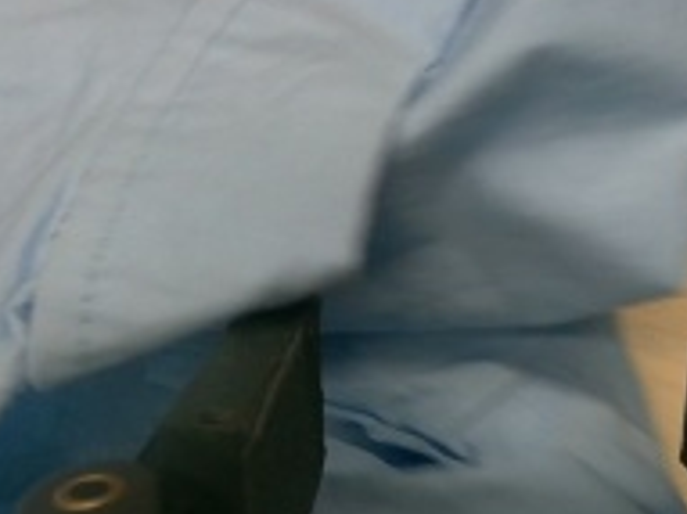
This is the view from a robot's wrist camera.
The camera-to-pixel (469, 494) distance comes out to 0.095 metres.
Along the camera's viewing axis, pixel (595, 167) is 0.094 metres out.
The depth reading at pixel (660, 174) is 0.093 metres.
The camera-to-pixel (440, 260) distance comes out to 0.101 metres.
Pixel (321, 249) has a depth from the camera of 0.081 metres.
